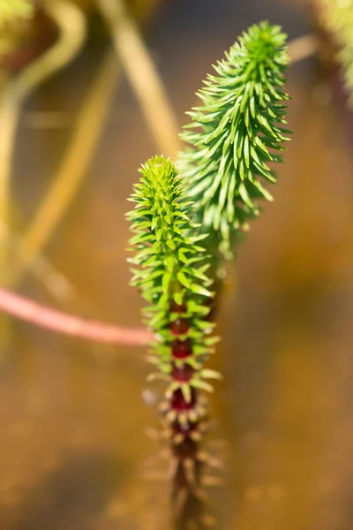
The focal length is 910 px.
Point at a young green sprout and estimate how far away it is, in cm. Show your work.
Location: (172, 299)
Opposite edges: (156, 156), (193, 456)
Apparent size = √((193 - 156)² + (456 - 156)²) = 302 px
Physical size ≈ 9.0 cm
Distance = focal length · physical size / apparent size = 910 · 9.0 / 302 = 27.1 cm
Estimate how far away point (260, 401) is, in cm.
35.4
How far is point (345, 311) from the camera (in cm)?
37.7
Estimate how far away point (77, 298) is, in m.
0.389
